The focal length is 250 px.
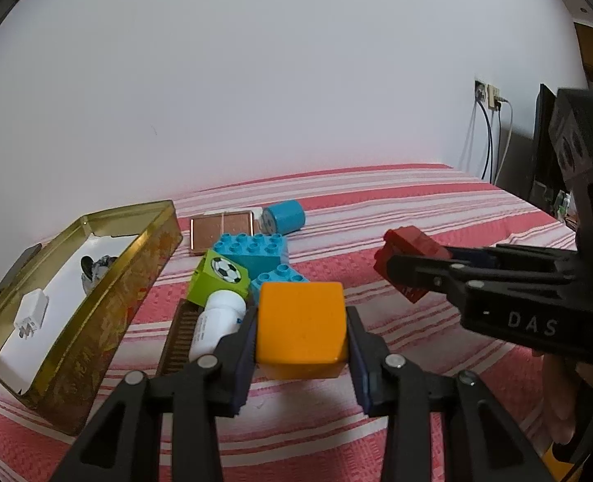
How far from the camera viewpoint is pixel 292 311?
0.096 metres

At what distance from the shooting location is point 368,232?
27.9 centimetres

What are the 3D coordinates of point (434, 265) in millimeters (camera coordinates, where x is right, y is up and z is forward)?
(75, -13, 121)

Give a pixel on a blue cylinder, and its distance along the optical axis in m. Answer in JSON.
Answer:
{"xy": [286, 216], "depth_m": 0.283}

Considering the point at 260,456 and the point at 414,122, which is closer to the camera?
the point at 260,456

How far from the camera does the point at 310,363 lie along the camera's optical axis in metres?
0.084

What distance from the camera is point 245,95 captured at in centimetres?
40.9

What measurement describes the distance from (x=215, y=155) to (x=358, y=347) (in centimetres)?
47.2

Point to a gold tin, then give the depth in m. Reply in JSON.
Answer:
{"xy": [103, 298], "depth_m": 0.151}

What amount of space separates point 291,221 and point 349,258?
0.081 meters

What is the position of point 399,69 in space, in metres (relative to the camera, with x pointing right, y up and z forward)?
(0.218, 0.375, 0.422)

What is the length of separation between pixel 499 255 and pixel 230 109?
1.534ft

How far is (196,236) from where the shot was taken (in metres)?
0.268

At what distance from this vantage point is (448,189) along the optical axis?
1.336ft

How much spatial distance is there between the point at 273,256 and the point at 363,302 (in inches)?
3.21

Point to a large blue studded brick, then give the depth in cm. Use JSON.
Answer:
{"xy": [255, 253], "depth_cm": 20.8}

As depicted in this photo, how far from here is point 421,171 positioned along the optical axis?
1.666 ft

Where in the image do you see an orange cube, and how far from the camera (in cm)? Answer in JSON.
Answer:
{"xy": [301, 329], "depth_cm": 9.1}

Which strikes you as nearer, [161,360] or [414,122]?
[161,360]

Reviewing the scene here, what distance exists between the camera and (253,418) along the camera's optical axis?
0.119 metres

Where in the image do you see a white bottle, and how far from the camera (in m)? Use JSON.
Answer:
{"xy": [216, 323], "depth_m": 0.145}

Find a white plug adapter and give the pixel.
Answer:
(31,319)
